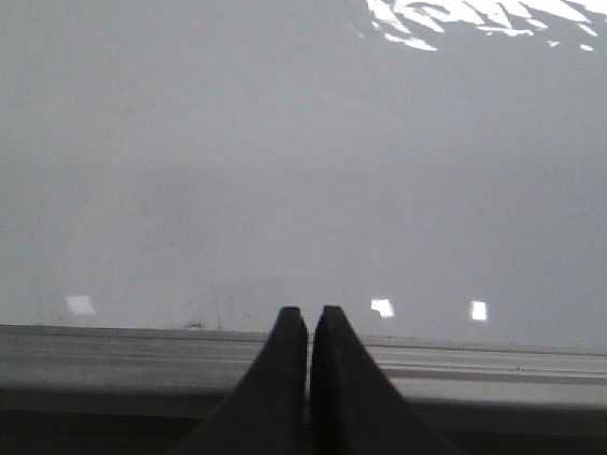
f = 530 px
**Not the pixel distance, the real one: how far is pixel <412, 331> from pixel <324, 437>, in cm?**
about 8.1 centimeters

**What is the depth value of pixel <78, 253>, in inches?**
about 6.8 inches

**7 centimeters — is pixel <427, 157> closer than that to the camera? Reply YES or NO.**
NO

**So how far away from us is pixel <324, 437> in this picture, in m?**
about 0.089 meters

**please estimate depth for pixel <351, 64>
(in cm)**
about 17.0 centimeters

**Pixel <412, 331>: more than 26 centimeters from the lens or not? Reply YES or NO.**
NO

